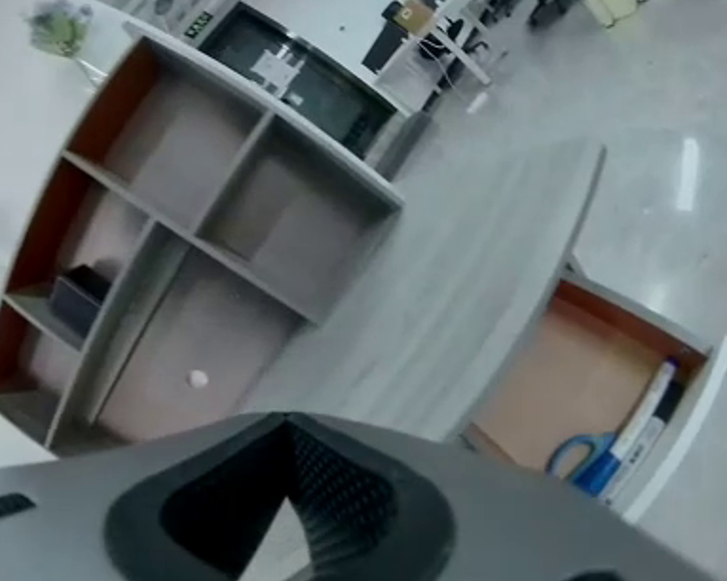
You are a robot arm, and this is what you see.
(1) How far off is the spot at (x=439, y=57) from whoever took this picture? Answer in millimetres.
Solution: 2960 millimetres.
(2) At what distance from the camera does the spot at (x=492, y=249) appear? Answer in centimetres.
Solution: 26.9 centimetres.
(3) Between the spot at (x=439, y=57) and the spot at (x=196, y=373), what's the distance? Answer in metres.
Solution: 4.057 metres.
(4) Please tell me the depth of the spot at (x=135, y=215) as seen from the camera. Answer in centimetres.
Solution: 42.9 centimetres.
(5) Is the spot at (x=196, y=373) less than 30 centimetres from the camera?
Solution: No.
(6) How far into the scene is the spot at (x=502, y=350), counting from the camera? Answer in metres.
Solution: 0.206 metres.
